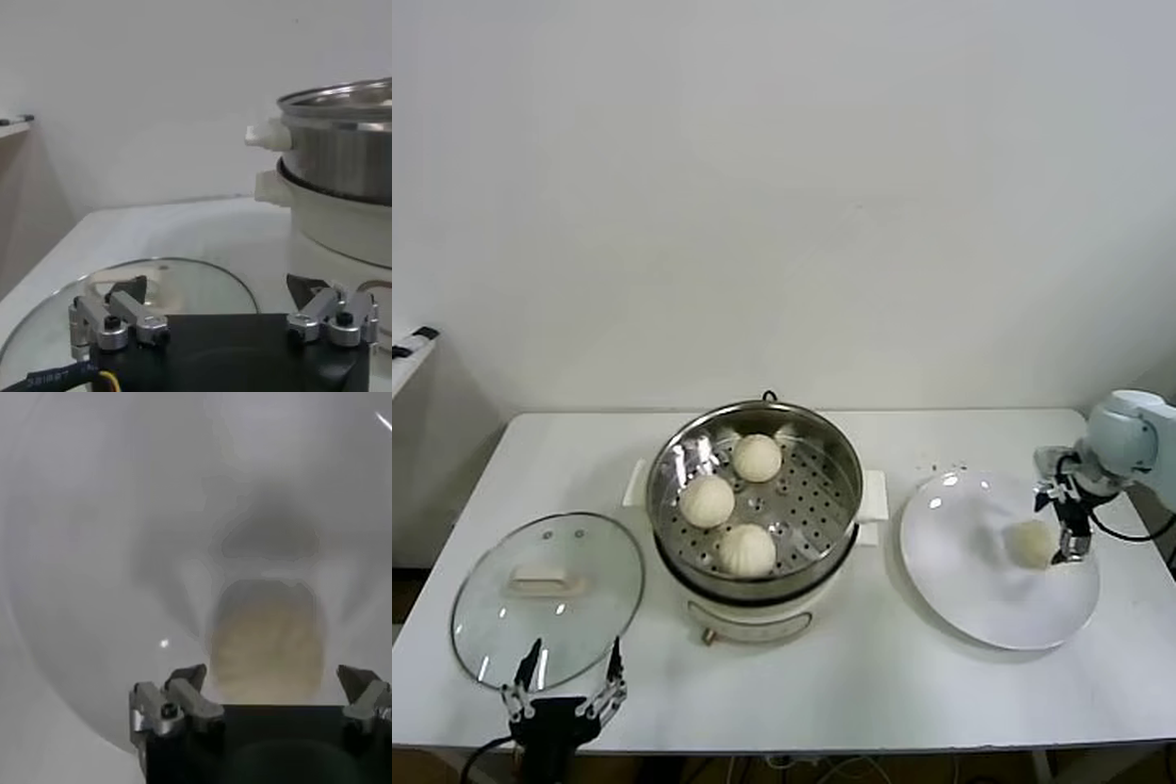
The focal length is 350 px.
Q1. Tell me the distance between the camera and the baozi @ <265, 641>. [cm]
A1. around 25.5 cm

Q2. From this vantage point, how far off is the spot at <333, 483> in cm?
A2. around 24.4 cm

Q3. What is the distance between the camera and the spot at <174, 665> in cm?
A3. around 26.0 cm

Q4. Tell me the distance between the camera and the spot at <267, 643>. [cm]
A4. around 25.5 cm

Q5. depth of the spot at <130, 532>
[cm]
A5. around 25.3 cm

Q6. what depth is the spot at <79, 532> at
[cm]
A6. around 25.1 cm

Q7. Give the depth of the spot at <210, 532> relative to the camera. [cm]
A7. around 25.1 cm

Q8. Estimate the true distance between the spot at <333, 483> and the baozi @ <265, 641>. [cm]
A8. around 12.8 cm

